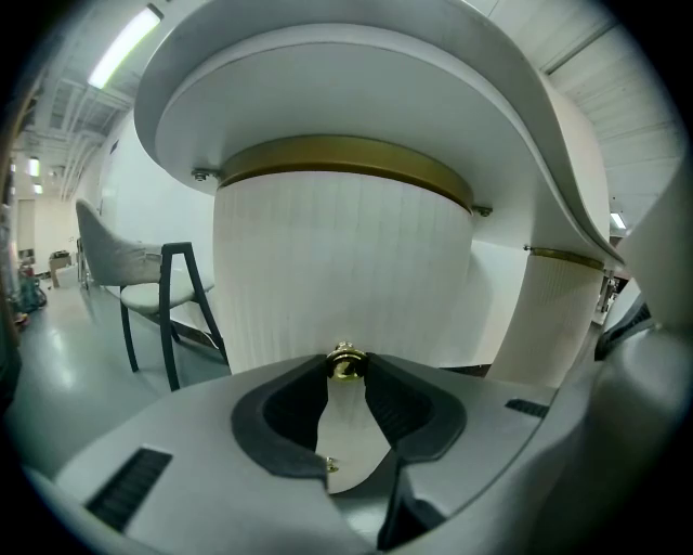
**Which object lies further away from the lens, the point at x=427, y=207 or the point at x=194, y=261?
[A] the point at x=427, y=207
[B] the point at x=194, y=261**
B

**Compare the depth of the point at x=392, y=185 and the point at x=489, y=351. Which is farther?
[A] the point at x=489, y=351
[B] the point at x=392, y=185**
A

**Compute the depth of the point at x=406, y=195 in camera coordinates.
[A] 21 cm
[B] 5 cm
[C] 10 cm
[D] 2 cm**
C

